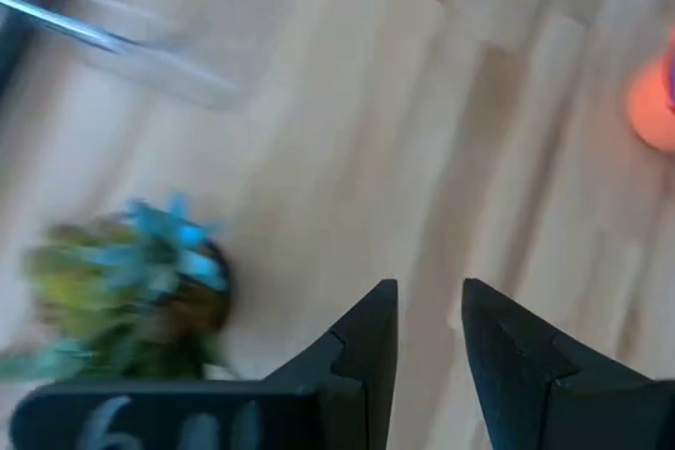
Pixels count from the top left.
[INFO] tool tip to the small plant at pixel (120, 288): 6.6 in
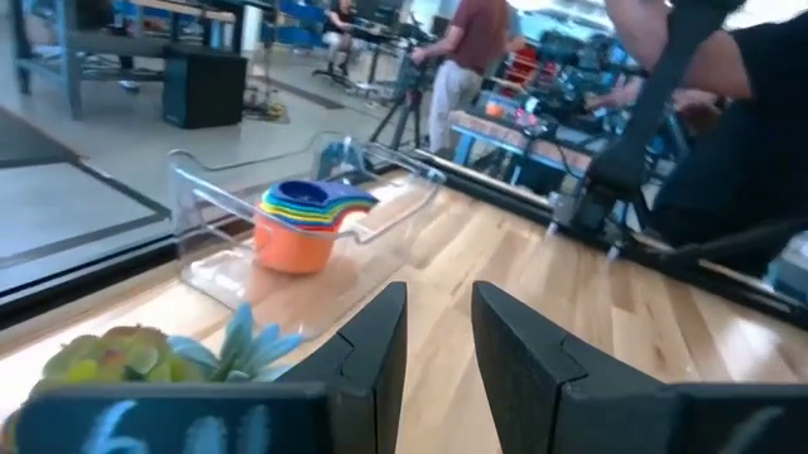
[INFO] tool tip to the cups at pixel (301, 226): 11.1 in
